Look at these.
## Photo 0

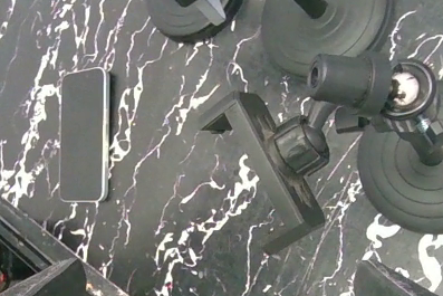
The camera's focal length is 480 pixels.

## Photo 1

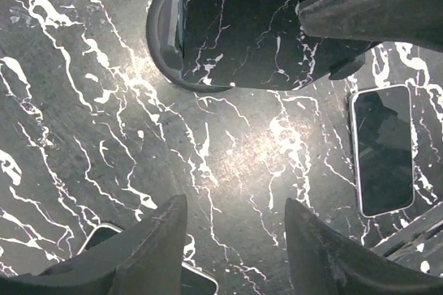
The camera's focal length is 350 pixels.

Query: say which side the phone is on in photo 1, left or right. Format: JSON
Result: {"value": "right"}
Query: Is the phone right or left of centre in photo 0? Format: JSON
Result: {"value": "left"}
